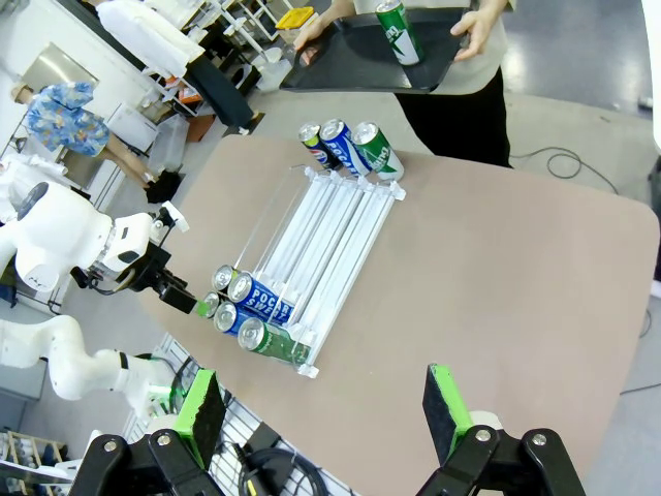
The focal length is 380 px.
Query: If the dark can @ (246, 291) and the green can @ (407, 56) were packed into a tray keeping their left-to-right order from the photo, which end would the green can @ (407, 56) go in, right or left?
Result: right
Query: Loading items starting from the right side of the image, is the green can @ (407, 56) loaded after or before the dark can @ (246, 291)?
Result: before
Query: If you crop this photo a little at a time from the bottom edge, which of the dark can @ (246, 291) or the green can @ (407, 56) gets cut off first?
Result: the dark can
